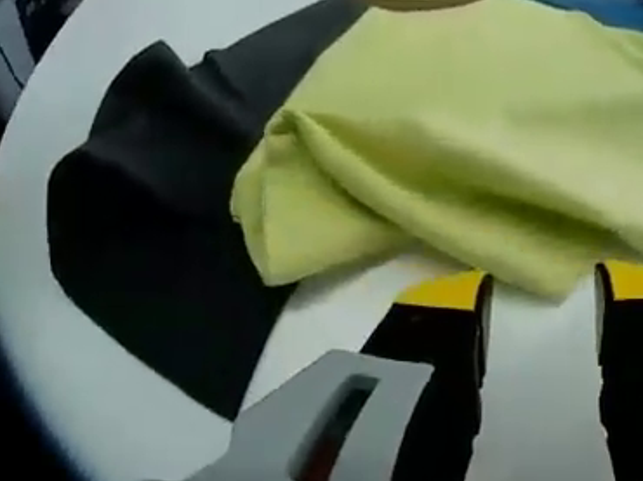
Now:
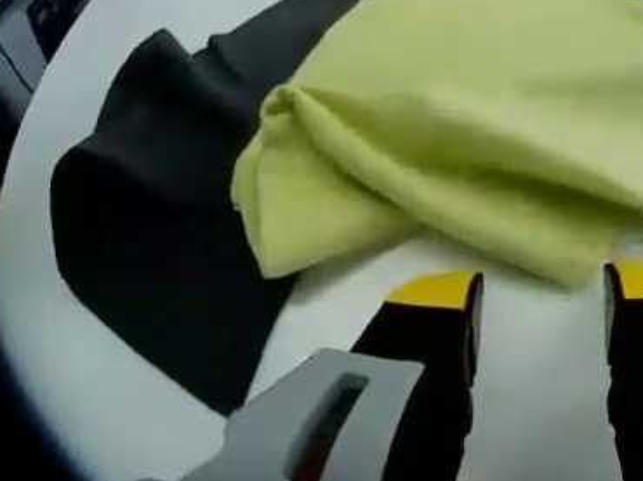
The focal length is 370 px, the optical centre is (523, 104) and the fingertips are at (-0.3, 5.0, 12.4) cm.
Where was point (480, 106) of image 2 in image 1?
[472, 133]
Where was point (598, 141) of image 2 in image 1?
[578, 168]
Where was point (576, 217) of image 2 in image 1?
[559, 239]
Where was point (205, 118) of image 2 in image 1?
[204, 131]
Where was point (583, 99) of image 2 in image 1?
[566, 128]
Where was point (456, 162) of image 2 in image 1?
[451, 184]
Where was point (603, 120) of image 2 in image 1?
[583, 148]
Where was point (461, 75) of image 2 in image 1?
[450, 103]
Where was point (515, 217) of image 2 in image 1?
[504, 237]
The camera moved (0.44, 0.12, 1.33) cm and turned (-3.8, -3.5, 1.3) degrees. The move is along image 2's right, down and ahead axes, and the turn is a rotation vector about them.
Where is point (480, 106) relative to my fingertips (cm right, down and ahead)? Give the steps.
Same point in image 1: (472, 133)
Lens distortion: small
With the camera's turn undone = (472, 133) rotated by (3.8, 3.5, -1.3) degrees = (495, 109)
Disparity in x = 495 − 480 = 15 px
Pixels from centre = 495 − 523 = -28 px
Depth = (focal length × move right − pixels from centre × move ahead) ÷ disparity = (370 × 0.44 − (-28) × 1.33) ÷ 15 = (162.8 − (-37.24)) ÷ 15 = 200.04 ÷ 15 = 13.3 cm
Right of the camera = (x − centre x) × depth ÷ focal length = (480 − 523) × 13.3 ÷ 370 = -1.5 cm
Down from the camera = (y − centre y) × depth ÷ focal length = (106 − 104) × 13.3 ÷ 370 = 0.1 cm
Offset = (right, down, depth) − fingertips = (-1.5, 0.1, 13.3) − (-0.3, 5.0, 12.4) = (-1.2, -4.9, 0.9) cm
Between the fingers? no
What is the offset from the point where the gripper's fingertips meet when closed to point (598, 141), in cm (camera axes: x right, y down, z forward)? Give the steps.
Same point in image 1: (578, 168)
Lens distortion: small
With the camera's turn undone = (578, 168) rotated by (3.8, 3.5, -1.3) degrees = (602, 142)
Disparity in x = 602 − 598 = 4 px, too small to triangulate
Depth ≈ 14.9 cm
Right of the camera = (x − centre x) × depth ÷ focal length = (598 − 523) × 14.9 ÷ 370 = 3.0 cm
Down from the camera = (y − centre y) × depth ÷ focal length = (141 − 104) × 14.9 ÷ 370 = 1.5 cm
Offset = (right, down, depth) − fingertips = (3.0, 1.5, 14.9) − (-0.3, 5.0, 12.4) = (3.3, -3.5, 2.5) cm
Between the fingers? no
